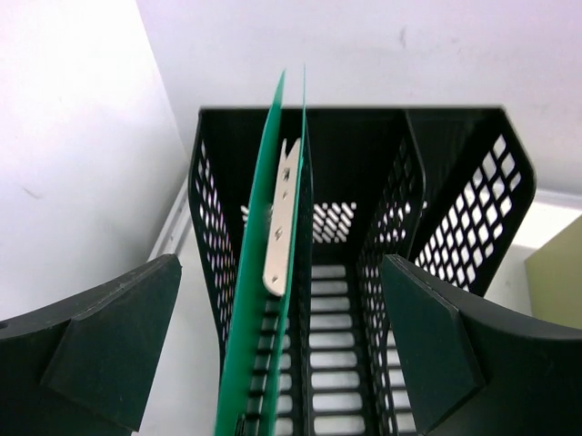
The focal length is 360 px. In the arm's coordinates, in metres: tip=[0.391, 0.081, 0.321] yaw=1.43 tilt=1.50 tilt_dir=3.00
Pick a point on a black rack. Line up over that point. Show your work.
Black rack: pixel (455, 209)
Where the gripper would land: (283, 396)
Gap right in the picture ≈ 0.173 m
Gap up in the picture ≈ 0.147 m
Picture right, in the arm's axes = (cos(yaw), sin(yaw)) = (cos(1.43), sin(1.43)) = (0.140, 0.990)
Picture up, in the arm's axes = (-sin(yaw), cos(yaw)) = (-0.990, 0.140)
Move = gap right × picture right + gap up × picture up = 0.173 × (0.140, 0.990) + 0.147 × (-0.990, 0.140) = (-0.121, 0.192) m
Goal = tip + move = (0.391, 0.081) + (-0.121, 0.192) = (0.270, 0.273) m
Distance to move = √((-0.121)² + 0.192²) = 0.227 m
Lined up already (within 0.02 m)? 0.227 ≥ 0.02, so no
